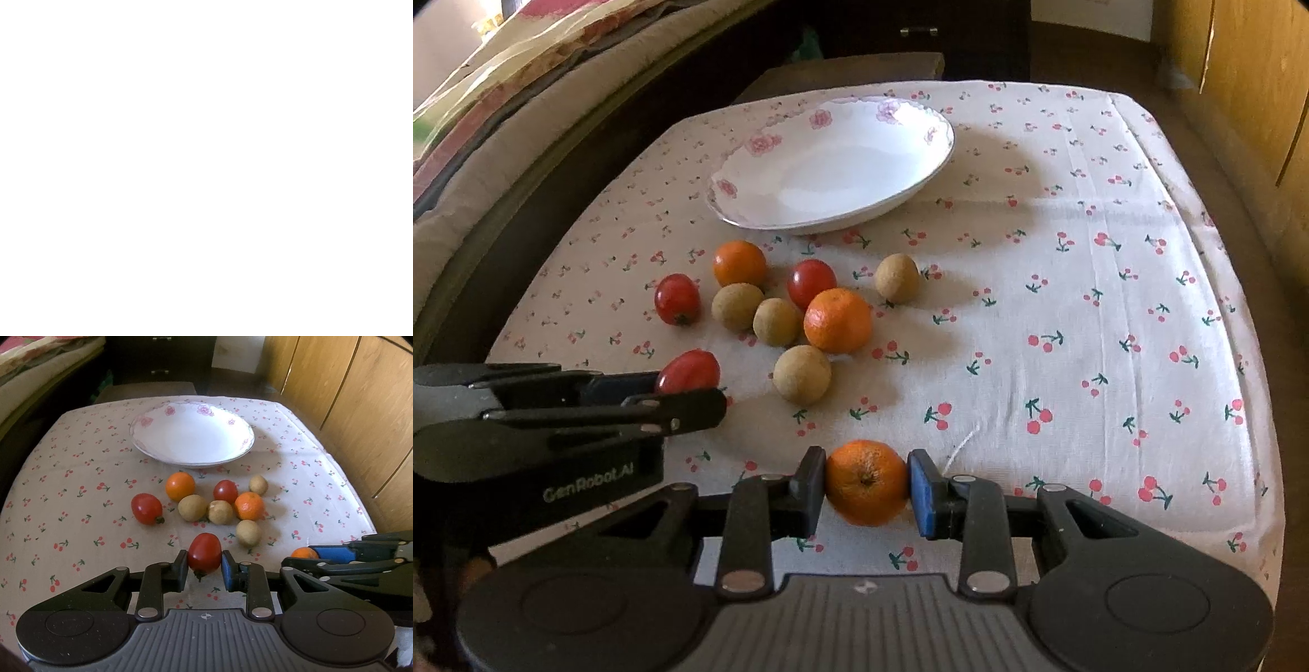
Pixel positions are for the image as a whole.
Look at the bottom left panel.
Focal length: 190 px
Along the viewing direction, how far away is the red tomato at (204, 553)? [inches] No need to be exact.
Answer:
Approximately 6 inches
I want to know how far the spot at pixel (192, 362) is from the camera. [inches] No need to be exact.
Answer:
Approximately 32 inches
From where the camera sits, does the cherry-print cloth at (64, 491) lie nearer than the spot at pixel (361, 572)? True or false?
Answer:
False
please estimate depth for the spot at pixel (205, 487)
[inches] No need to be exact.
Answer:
Approximately 10 inches
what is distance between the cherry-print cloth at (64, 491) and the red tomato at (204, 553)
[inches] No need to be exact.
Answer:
Approximately 8 inches
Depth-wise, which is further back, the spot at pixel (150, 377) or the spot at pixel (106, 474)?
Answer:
The spot at pixel (150, 377)
